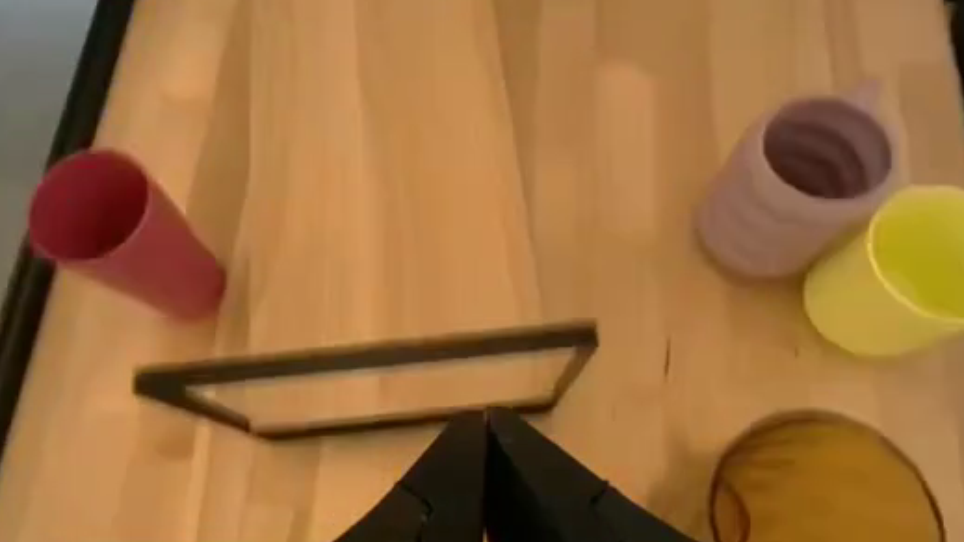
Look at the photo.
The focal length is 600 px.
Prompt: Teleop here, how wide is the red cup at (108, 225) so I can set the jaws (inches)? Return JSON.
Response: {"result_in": 2.7}

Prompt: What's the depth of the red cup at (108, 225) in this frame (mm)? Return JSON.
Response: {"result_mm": 400}

